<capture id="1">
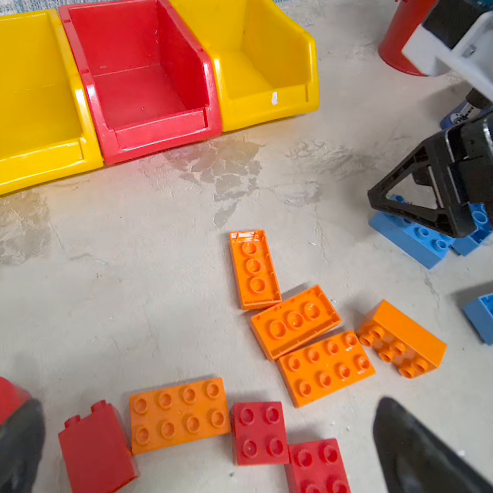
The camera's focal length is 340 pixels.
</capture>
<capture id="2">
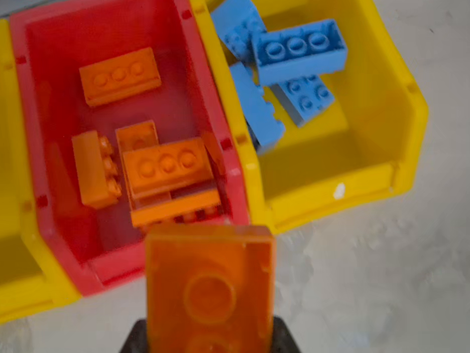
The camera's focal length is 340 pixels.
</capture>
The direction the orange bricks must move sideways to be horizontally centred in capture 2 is right.
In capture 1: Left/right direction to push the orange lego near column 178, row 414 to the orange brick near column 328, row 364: right.
